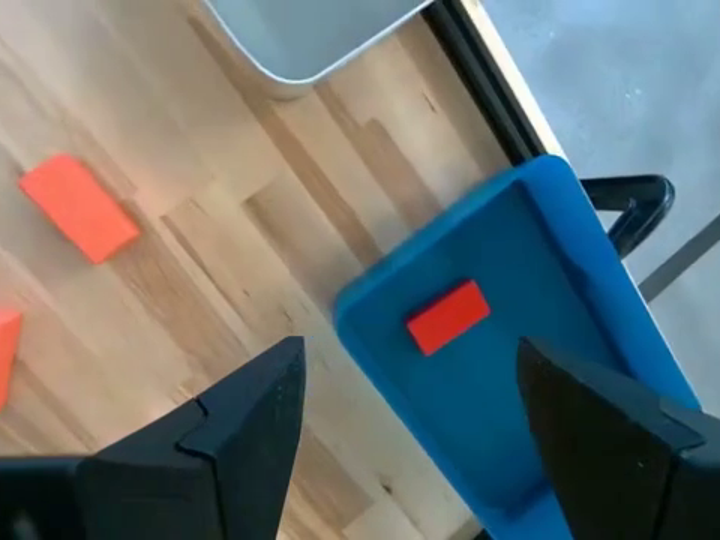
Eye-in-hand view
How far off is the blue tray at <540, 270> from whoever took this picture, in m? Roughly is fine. 0.39
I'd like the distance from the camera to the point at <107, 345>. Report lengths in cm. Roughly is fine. 32
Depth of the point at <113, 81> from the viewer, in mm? 307
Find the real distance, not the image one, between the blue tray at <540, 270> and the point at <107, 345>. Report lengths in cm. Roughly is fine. 33
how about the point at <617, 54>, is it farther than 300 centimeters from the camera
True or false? False.
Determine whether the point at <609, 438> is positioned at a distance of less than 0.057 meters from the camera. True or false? False.
